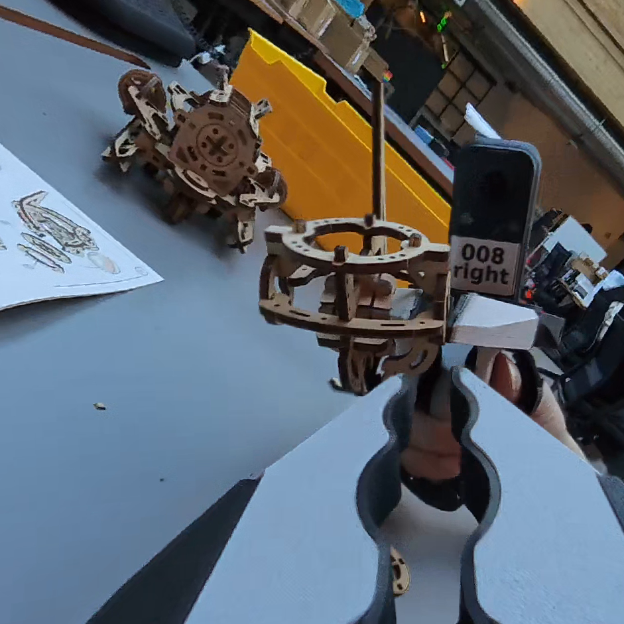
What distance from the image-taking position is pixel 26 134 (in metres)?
0.366

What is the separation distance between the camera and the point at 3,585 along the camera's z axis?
15.0 cm

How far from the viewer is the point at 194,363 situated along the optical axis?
0.923 ft

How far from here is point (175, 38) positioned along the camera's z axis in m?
0.693

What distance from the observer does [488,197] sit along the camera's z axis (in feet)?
0.950

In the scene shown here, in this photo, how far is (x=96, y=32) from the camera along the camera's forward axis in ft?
2.047

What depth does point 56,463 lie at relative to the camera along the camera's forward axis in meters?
0.190

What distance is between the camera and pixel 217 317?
331mm
